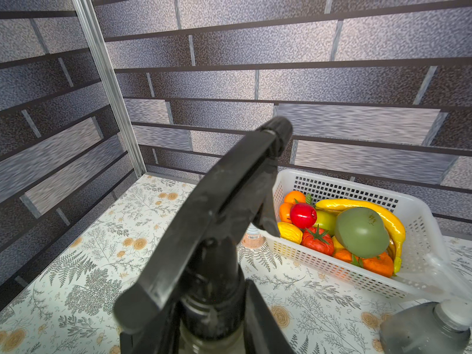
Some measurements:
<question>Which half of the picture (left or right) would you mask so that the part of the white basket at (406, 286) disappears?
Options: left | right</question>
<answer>right</answer>
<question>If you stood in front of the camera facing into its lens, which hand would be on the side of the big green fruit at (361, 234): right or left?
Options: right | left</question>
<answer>left</answer>
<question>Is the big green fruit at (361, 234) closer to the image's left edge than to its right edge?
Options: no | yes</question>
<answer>no</answer>
